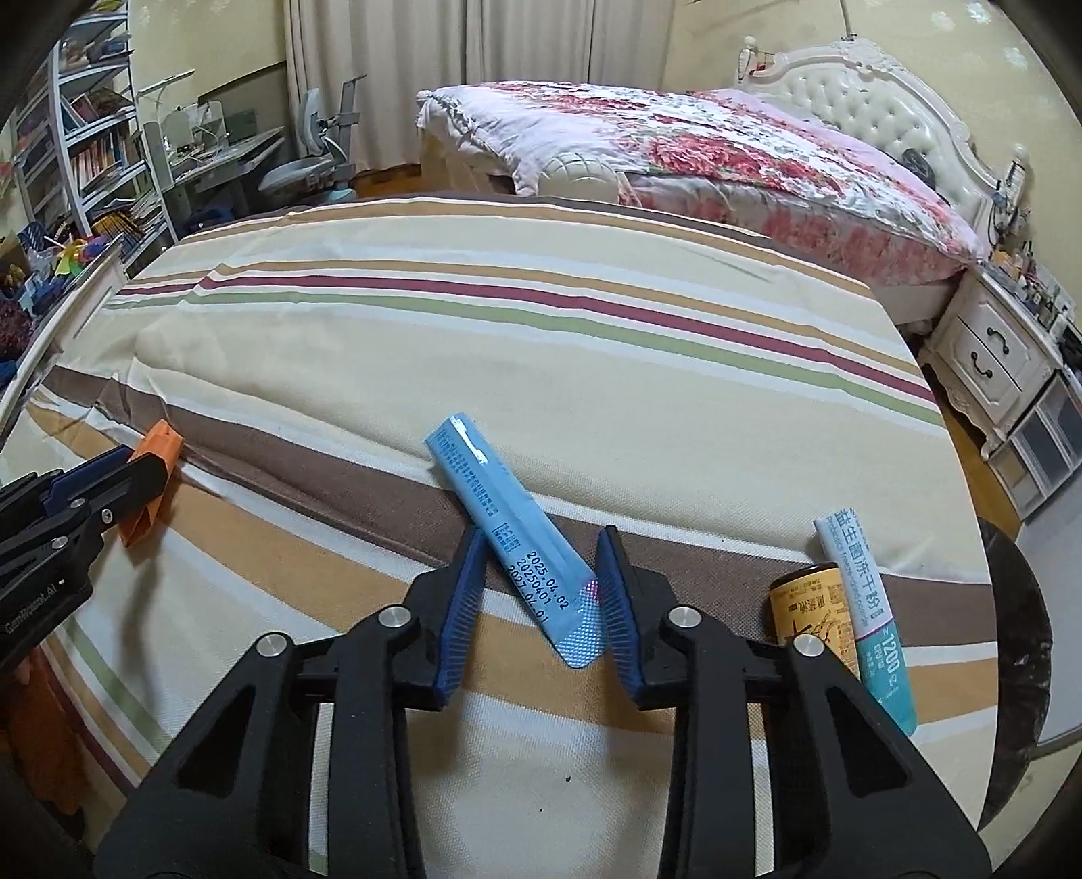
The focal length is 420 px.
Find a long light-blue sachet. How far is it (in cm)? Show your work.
Position in the image: (554, 581)
Edge pixels: (496, 555), (549, 519)
Size in the image = √((549 - 496)² + (555 - 519)²) = 64 px
True size ≈ 1.9 cm
Depth = focal length · true size / size in the image = 420 · 1.9 / 64 = 12.5 cm
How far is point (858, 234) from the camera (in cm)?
59.3
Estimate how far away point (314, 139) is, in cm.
135.6
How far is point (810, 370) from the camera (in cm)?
17.8
